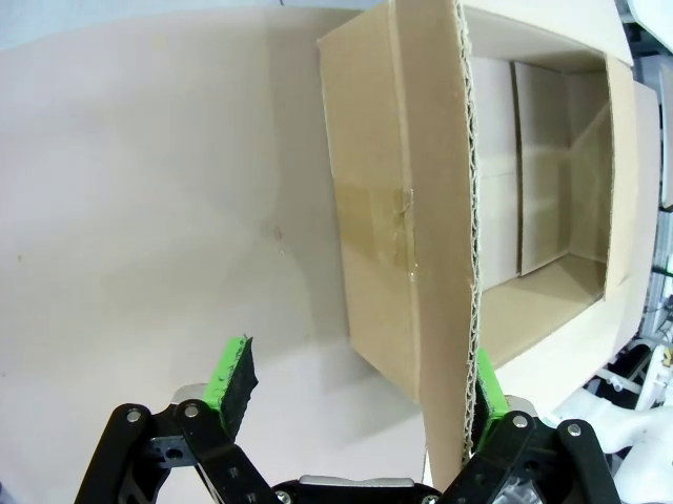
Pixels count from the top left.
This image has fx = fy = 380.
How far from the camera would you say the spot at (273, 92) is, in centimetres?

26.4 cm

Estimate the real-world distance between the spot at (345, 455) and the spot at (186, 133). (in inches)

12.9 in

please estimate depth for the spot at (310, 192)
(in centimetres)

29.4 cm

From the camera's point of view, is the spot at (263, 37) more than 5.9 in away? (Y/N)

Y

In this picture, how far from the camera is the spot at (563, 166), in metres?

0.398 m

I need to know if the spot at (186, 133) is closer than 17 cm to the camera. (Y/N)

N

